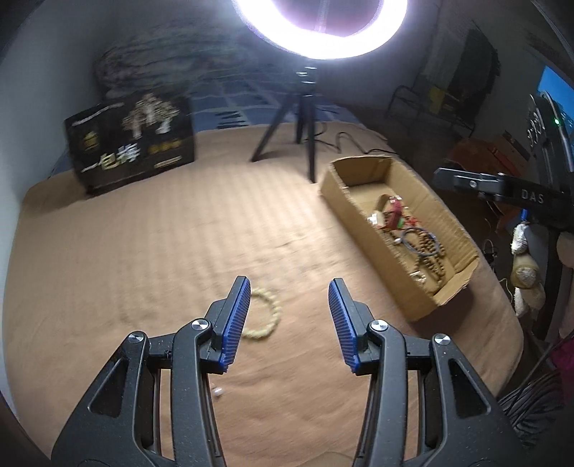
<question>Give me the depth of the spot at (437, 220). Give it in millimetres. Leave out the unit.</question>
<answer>329</answer>
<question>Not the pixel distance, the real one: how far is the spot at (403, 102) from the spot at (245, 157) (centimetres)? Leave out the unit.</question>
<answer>195.2</answer>
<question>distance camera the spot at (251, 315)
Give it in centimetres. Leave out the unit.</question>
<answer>22.9</answer>
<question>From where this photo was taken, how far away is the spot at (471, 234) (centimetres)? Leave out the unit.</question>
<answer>94.2</answer>
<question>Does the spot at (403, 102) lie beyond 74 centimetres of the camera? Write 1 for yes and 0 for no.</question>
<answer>1</answer>
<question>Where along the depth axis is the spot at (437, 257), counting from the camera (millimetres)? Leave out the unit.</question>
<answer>307</answer>
